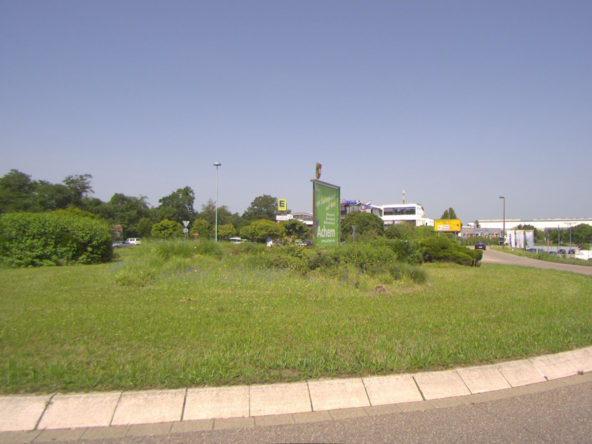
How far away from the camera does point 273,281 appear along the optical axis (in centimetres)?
765

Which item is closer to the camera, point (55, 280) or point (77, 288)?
point (77, 288)

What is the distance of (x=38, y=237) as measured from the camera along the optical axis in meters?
12.1

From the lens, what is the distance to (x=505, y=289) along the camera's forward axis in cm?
803

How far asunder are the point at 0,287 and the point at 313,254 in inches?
264

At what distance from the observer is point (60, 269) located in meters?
9.33

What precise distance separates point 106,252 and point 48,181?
83142 mm

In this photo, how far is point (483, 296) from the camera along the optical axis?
7004mm

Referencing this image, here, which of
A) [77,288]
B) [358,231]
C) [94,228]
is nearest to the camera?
[77,288]

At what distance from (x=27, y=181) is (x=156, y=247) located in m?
88.1

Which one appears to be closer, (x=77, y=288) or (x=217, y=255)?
(x=77, y=288)

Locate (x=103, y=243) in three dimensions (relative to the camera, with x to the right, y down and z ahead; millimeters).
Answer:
(-7018, 758, 13563)

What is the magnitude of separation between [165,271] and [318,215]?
26.6 feet

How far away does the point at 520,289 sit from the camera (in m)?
8.12

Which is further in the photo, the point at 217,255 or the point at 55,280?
the point at 217,255

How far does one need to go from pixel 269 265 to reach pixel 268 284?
1.10 m

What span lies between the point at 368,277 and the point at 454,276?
2.68m

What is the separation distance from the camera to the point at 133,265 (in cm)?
820

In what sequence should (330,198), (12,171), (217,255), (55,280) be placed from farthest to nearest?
(12,171) > (330,198) > (217,255) > (55,280)

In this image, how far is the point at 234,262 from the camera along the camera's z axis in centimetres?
932

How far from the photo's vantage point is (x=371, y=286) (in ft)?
25.1

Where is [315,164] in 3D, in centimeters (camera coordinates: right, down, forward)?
(80, -223, 1455)

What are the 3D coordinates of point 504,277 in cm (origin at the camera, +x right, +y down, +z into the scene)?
(598, 152, 1022)
